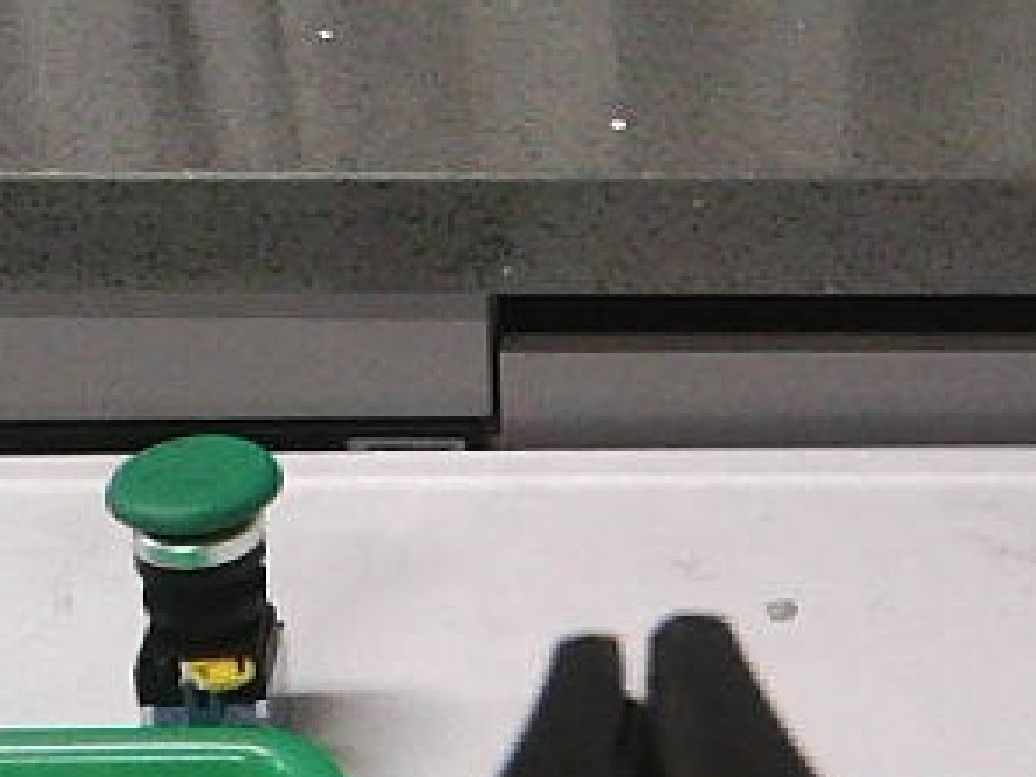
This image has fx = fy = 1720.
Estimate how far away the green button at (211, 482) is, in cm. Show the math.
Actual size ≈ 3.8 cm
Opposite edges: (111, 507), (278, 466)
Size in the image = √((278 - 111)² + (507 - 466)²) = 172 px
Depth = focal length × actual size / size in the image = 1720 × 3.8 / 172 = 38.0 cm
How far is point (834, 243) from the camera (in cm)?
53.2
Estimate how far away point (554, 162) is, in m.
0.535
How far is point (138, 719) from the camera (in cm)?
43.7
